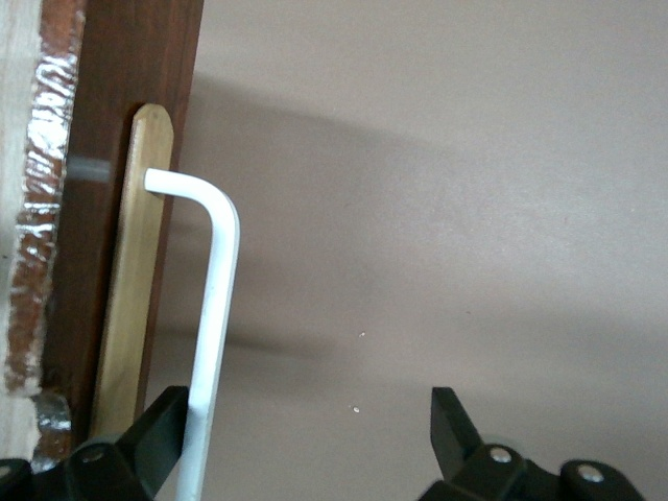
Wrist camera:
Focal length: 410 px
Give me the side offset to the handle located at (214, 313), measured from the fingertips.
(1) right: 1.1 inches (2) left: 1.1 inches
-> 2
